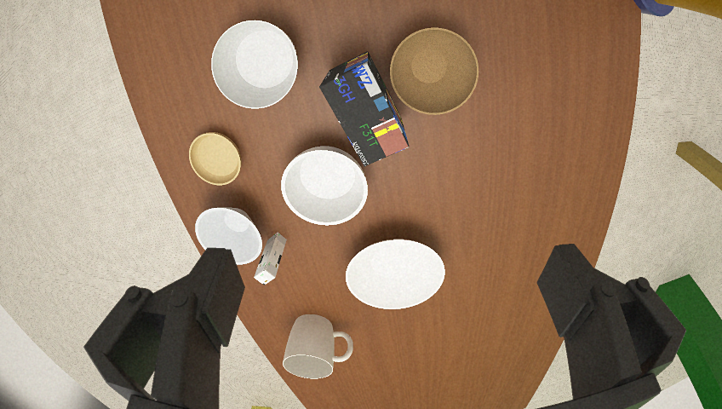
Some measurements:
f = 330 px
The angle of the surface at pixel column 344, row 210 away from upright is 14°.
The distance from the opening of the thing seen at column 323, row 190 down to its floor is 4 cm.
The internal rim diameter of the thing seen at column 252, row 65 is 9 cm.
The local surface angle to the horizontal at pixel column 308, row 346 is 89°.
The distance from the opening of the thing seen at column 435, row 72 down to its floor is 4 cm.
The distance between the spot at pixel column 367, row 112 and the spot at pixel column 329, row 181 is 15 cm.
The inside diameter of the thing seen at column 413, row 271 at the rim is 14 cm.
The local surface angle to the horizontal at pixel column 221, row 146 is 0°.
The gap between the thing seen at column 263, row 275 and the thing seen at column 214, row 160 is 11 cm.
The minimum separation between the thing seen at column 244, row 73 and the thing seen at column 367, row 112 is 3 cm.
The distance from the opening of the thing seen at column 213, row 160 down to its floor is 1 cm.
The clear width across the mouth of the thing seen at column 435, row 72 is 9 cm.
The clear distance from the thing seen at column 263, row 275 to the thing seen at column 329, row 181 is 7 cm.
